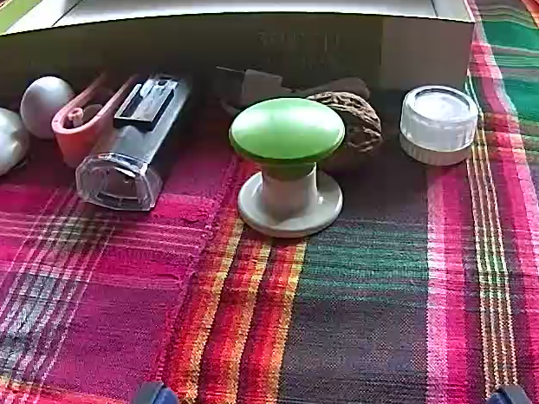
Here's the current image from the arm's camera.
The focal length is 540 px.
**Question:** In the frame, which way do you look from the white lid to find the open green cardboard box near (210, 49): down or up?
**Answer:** Up

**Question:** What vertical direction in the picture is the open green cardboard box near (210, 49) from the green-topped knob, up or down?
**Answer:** Up

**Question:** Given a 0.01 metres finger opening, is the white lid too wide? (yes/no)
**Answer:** Yes

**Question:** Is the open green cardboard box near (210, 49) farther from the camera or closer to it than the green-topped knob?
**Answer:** Farther

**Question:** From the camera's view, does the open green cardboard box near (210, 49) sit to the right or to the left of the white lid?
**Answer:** Left

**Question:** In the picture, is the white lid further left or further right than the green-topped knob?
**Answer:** Right

